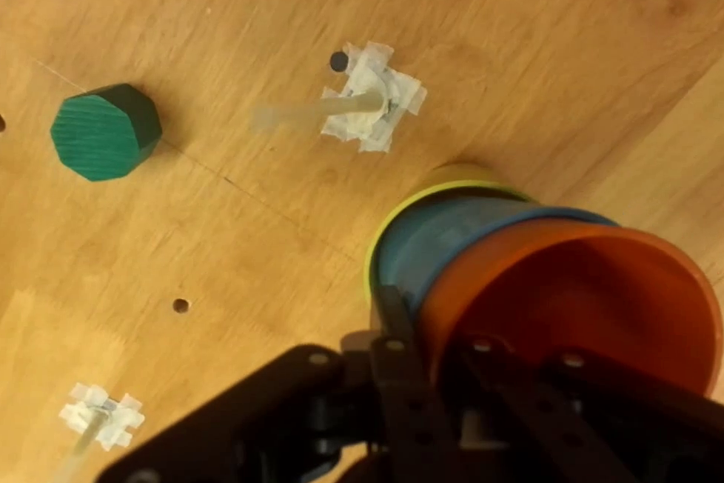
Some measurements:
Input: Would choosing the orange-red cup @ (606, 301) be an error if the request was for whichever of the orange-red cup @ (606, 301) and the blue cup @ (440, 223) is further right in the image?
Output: no
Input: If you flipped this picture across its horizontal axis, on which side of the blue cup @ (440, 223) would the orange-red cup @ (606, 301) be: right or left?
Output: right
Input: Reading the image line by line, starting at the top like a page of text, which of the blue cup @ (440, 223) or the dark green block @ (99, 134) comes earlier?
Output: the dark green block
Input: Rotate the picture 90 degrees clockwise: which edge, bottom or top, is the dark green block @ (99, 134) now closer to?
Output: top
